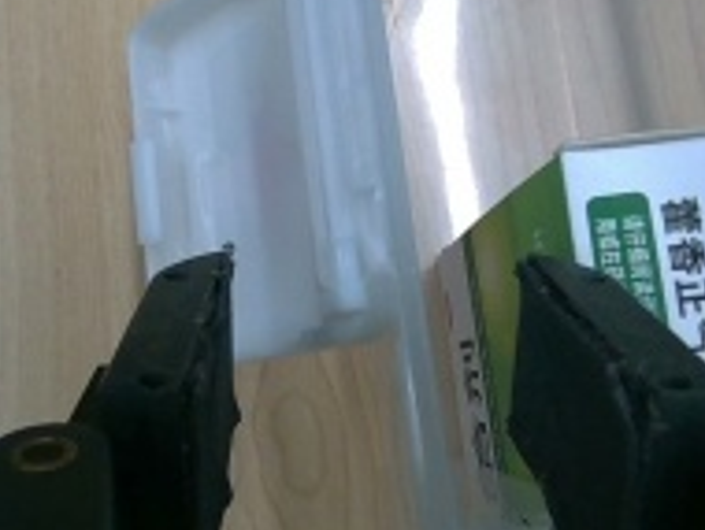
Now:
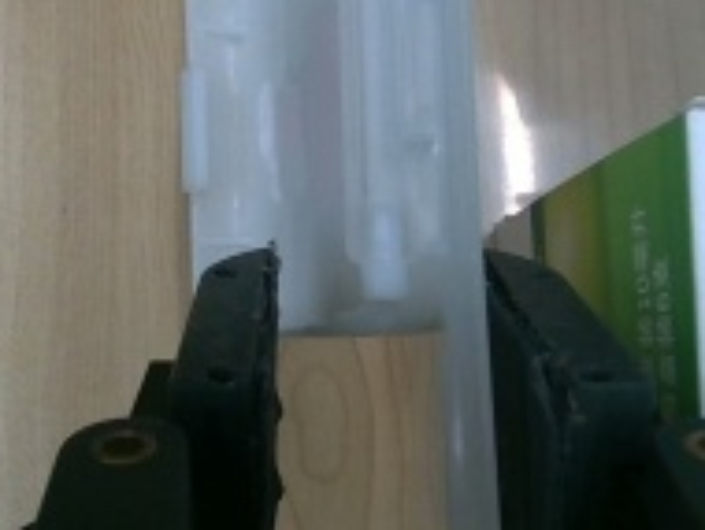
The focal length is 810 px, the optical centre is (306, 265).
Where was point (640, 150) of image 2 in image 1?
[534, 184]
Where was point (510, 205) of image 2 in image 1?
[454, 232]
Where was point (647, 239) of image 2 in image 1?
[545, 252]
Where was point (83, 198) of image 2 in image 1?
[74, 261]
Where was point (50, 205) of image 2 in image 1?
[44, 270]
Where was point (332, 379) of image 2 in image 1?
[307, 403]
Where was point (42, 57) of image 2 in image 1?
[29, 140]
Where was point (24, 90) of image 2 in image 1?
[14, 170]
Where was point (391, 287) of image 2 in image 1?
[352, 301]
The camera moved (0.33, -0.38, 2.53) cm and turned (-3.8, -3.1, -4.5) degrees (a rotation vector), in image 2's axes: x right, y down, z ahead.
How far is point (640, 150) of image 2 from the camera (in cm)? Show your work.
Match in image 1: (534, 184)
Lens distortion: small
With the camera's turn undone = (534, 184) rotated by (3.8, 3.1, 4.5) degrees = (592, 148)
Disparity in x = 592 - 640 = -48 px
Pixels from centre = 592 - 306 = 286 px
Depth = (focal length * move right - pixels from centre * move ahead) / disparity = (810 * 0.33 - 286 * 2.53) / (-48) = (267.3 - 723.58) / (-48) = -456.28 / (-48) = 9.5 cm
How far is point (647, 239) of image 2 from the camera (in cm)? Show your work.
Match in image 1: (545, 252)
Lens distortion: small
With the camera's turn undone = (545, 252) rotated by (3.8, 3.1, 4.5) degrees = (597, 218)
Disparity in x = 597 - 647 = -50 px
Pixels from centre = 597 - 306 = 291 px
Depth = (focal length * move right - pixels from centre * move ahead) / disparity = (810 * 0.33 - 291 * 2.53) / (-50) = (267.3 - 736.23) / (-50) = -468.93 / (-50) = 9.4 cm
